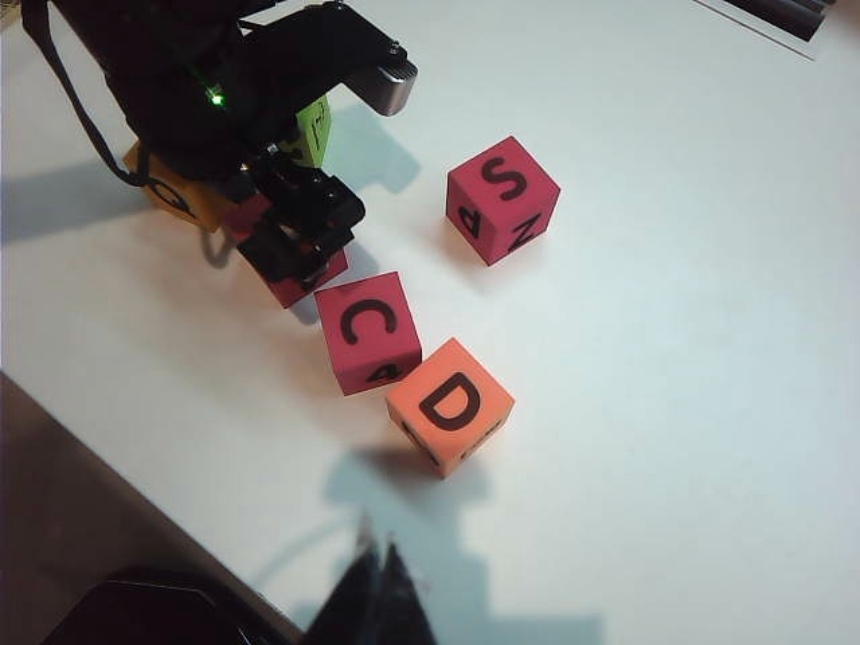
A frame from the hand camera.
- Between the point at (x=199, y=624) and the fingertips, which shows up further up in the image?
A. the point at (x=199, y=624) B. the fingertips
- B
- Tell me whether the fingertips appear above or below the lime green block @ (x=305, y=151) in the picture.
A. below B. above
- A
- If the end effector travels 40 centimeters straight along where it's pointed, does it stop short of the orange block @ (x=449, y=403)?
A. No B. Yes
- A
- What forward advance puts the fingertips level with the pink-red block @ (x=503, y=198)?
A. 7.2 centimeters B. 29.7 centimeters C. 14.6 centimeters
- B
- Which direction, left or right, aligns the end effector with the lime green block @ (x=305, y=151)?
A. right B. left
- B
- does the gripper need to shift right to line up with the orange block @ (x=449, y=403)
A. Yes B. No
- A
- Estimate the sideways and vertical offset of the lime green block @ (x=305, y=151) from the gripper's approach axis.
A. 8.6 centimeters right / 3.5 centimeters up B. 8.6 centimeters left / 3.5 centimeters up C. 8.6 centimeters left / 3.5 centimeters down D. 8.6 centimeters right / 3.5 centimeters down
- C
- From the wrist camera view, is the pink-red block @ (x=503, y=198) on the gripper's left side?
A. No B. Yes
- A
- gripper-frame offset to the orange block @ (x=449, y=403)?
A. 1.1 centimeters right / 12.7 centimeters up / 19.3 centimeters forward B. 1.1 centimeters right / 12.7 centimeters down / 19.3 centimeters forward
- B
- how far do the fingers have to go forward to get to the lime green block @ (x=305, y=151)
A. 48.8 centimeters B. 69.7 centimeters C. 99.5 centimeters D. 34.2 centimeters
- D
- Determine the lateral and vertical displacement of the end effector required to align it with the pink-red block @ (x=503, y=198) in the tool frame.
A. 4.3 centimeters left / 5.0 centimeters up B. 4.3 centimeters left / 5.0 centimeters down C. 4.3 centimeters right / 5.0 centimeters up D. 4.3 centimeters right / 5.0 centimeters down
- D
